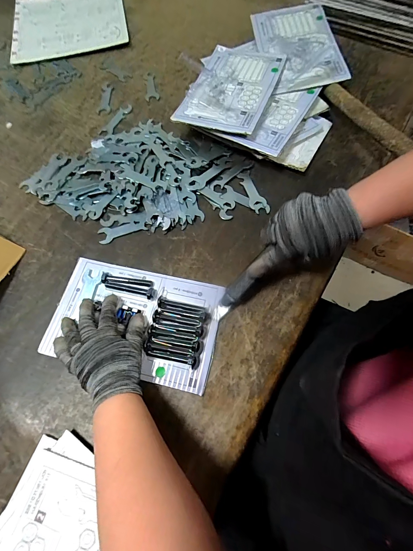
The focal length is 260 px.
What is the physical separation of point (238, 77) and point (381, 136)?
11.28 inches

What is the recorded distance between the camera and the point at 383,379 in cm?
18.6

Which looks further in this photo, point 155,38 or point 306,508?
point 155,38

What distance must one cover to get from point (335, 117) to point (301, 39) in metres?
0.193

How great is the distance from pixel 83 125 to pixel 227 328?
50.4cm

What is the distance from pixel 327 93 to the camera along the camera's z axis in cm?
50.3

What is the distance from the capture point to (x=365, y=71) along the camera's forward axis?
558 mm

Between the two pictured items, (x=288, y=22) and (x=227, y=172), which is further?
(x=288, y=22)

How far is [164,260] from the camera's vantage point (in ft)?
1.360

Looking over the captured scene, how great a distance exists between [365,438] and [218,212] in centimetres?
35.6

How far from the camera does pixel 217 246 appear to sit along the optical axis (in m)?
0.421

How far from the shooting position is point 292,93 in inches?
19.44

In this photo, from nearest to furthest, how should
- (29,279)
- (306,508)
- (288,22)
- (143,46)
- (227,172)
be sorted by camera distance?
(306,508)
(29,279)
(227,172)
(288,22)
(143,46)

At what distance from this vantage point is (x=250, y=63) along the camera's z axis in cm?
52.3

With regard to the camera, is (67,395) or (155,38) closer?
(67,395)

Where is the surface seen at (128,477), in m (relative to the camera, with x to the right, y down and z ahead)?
(-0.065, 0.168, 0.218)

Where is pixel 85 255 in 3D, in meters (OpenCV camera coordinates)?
(-0.196, -0.032, 0.424)

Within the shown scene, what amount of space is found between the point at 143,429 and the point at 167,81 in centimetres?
66.3

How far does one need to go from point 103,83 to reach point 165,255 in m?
0.454

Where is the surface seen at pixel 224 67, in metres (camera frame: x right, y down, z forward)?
(0.035, -0.401, 0.506)

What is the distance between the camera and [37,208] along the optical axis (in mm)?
462

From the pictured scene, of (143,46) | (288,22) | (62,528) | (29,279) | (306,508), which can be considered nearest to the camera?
(306,508)

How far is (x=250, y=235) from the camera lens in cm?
42.6
